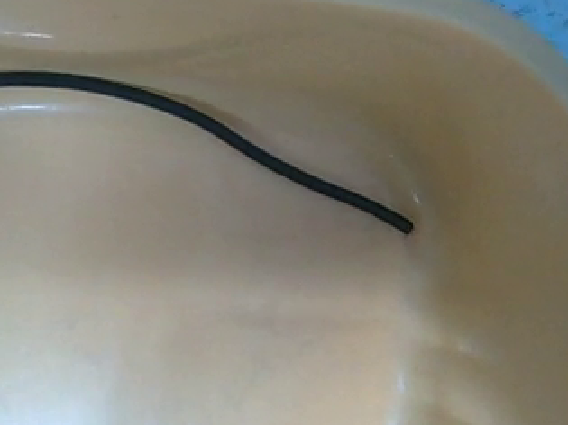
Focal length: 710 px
In three-dimensional space, how far apart are the orange tray at x=550, y=326 and the point at x=224, y=56? [cm] Roughly is fine. Say it as you would aloud.
eight centimetres
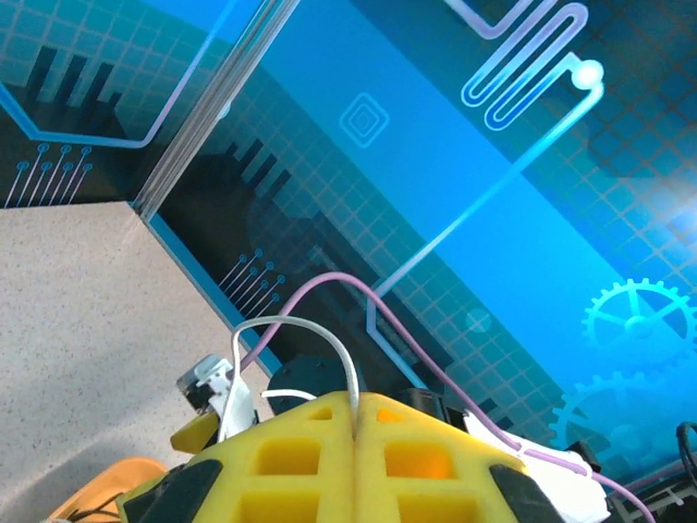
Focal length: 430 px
In three-dimensional space, how far apart are the point at x=559, y=61 and the point at x=591, y=122? [cm] Roughly is fine. Say it as you would aloud.
ten centimetres
